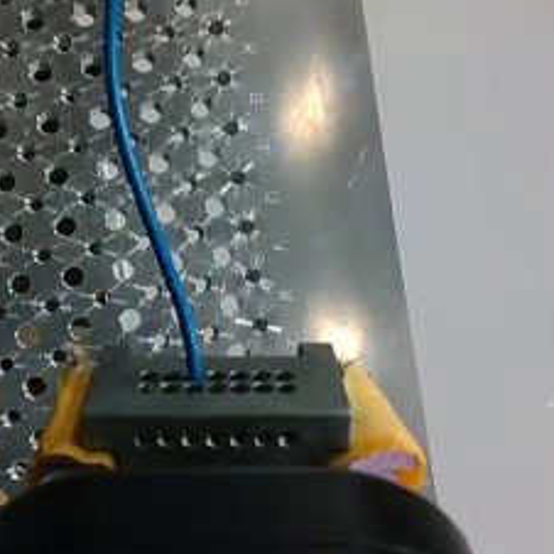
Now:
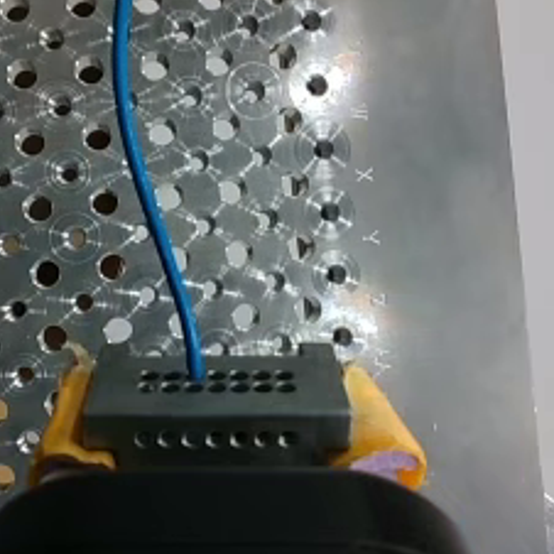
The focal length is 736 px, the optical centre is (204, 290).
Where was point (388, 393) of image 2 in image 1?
hidden
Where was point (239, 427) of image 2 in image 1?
on the gripper
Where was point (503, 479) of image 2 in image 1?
out of view
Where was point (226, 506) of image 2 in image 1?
on the gripper
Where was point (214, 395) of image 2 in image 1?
on the gripper
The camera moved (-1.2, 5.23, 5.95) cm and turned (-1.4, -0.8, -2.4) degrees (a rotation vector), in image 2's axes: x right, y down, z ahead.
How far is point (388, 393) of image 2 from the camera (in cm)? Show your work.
Match in image 1: hidden, so can't triangulate
Estimated depth ≈ 23.7 cm
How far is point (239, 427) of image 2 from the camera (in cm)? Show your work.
Match in image 1: it moves with the camera, so can't triangulate
Estimated depth ≈ 10.6 cm
